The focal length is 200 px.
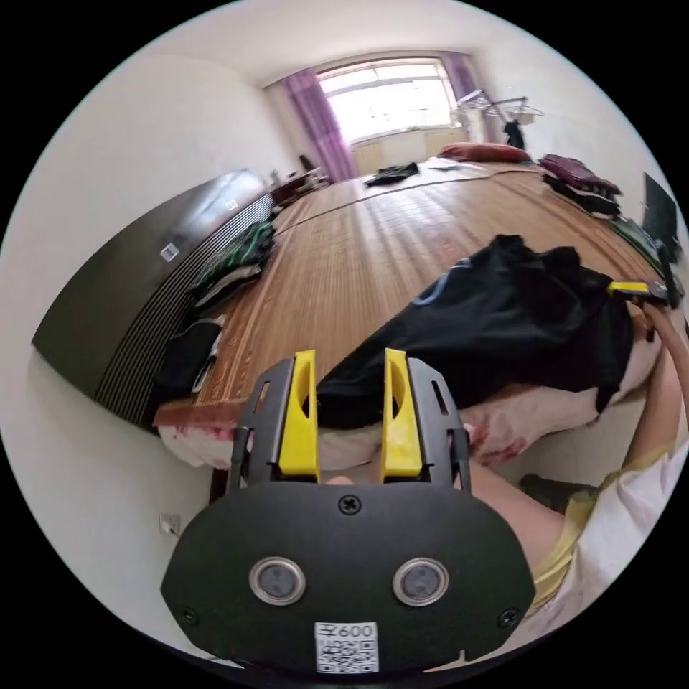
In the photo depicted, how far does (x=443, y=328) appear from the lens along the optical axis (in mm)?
266

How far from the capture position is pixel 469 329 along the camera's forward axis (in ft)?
0.83

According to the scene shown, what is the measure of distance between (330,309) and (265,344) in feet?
0.61

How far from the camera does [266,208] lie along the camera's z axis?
66.33 inches

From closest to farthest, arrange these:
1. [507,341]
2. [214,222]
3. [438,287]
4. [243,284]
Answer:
[507,341], [438,287], [243,284], [214,222]

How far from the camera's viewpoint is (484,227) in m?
0.49

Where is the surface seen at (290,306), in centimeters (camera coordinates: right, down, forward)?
(-16.4, -12.2, 55.0)

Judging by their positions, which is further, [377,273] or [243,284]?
[243,284]

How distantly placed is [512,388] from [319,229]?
952mm

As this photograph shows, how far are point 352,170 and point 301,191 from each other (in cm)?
236.9

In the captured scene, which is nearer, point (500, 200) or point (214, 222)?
point (500, 200)

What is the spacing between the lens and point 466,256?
0.44m

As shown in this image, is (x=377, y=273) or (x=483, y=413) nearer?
(x=483, y=413)

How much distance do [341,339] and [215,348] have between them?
430 mm

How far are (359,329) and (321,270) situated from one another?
1.003ft

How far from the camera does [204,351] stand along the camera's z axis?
1.688 feet

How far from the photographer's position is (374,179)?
3.633ft

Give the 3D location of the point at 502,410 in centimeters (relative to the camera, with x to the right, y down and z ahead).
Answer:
(23.0, 9.1, 24.3)

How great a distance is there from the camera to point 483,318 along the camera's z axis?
0.867 ft

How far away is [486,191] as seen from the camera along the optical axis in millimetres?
632

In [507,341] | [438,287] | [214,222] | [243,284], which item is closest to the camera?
[507,341]

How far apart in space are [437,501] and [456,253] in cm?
57.5

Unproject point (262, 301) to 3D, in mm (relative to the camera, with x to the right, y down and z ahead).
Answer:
(-289, -164, 632)
